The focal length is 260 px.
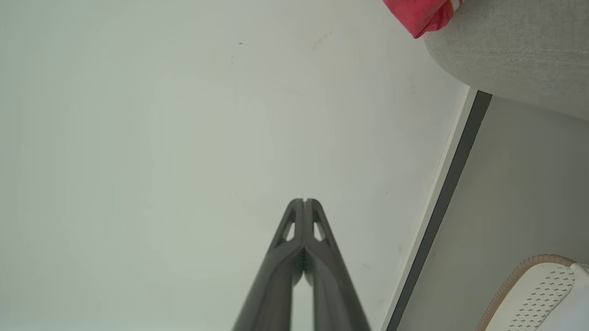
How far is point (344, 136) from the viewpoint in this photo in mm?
657

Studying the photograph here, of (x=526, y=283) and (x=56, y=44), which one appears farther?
(x=56, y=44)

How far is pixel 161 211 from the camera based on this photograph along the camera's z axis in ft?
2.386

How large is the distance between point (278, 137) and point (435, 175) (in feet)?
1.456

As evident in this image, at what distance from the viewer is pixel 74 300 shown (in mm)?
853

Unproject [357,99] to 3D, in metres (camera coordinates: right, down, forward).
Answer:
(0.147, -0.154, 0.621)

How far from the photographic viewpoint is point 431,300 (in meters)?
0.778

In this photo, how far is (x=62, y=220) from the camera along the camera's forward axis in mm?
722

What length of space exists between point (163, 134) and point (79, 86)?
192mm

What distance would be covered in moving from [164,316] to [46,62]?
32.63 inches

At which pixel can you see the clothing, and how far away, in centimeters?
[420, 0], 21.3 centimeters

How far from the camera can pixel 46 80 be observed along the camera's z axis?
58.0 centimetres

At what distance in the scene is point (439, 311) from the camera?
2.397 feet

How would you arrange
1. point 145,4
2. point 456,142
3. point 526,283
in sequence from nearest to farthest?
point 526,283, point 145,4, point 456,142

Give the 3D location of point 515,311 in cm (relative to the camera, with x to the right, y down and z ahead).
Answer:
(36.5, 24.0, 38.1)

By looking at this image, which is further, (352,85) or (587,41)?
(352,85)

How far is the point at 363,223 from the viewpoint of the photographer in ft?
2.509

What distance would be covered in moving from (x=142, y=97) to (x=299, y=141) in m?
0.363
